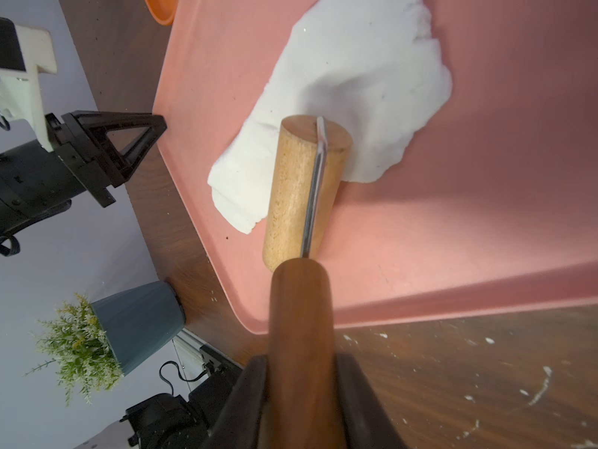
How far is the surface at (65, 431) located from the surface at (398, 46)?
89.9 centimeters
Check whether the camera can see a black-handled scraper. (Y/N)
N
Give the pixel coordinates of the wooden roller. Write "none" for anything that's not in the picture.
(304, 186)
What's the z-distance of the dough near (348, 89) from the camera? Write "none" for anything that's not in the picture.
13.7 centimeters
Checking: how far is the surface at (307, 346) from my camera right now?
7.7 centimeters
